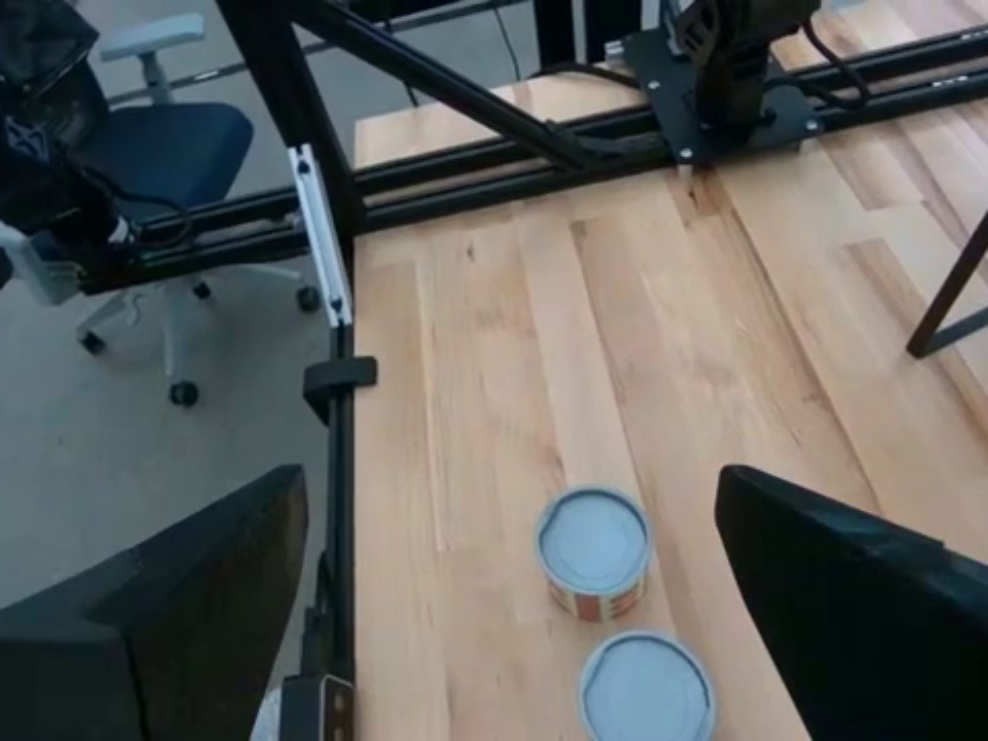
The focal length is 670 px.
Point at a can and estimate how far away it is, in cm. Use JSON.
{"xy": [591, 534], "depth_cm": 37.8}
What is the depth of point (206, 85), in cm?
231.0
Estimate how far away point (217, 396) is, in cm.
169.1
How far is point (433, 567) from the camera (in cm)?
43.5
